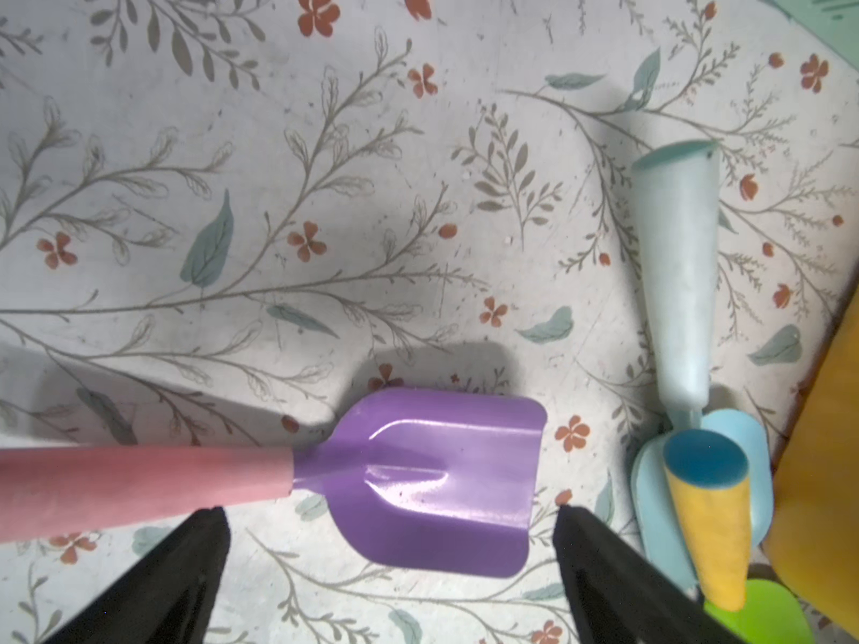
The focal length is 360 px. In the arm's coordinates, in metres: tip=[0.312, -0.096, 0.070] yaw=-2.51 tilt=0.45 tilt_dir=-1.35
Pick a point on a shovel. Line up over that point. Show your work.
Shovel: pixel (424, 468)
Where the gripper would land: (361, 447)
Error right in the picture: about 0.025 m
Error up in the picture: about -0.008 m
Picture right, in the arm's axes = (cos(yaw), sin(yaw)) = (cos(-2.51), sin(-2.51)) = (-0.807, -0.590)
Picture up, in the arm's axes = (-sin(yaw), cos(yaw)) = (0.590, -0.807)
Move = error right * picture right + error up * picture up = 0.025 * (-0.807, -0.590) + (-0.008) * (0.590, -0.807) = (-0.025, -0.008) m
Goal = tip + move = (0.312, -0.096) + (-0.025, -0.008) = (0.287, -0.104) m
Length of the move = sqrt((-0.025)^2 + (-0.008)^2) = 0.026 m
Already lined up (within 0.02 m)? 0.026 >= 0.02, so no
